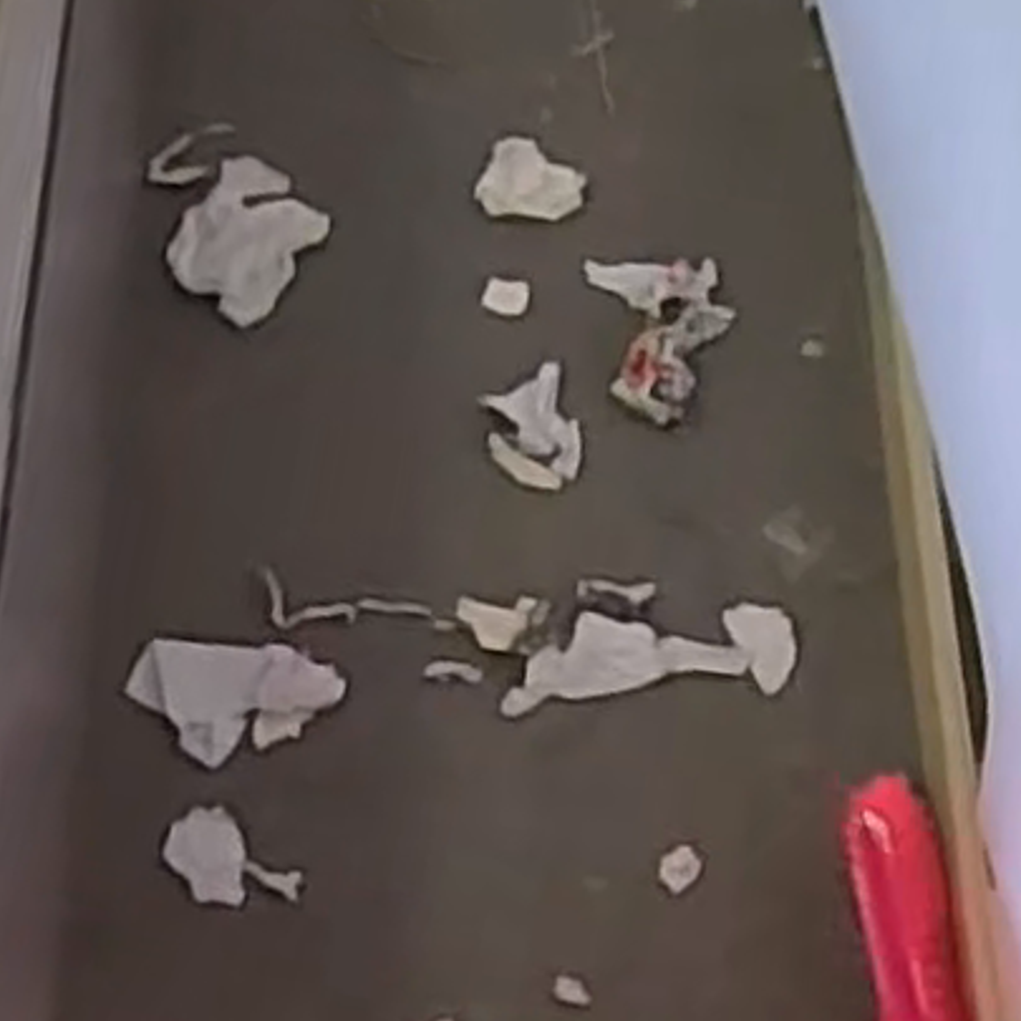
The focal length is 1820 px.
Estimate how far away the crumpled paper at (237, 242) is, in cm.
140.2
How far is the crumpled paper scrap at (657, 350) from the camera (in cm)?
137.6
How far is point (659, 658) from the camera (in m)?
1.258
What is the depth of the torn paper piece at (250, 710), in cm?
123.1
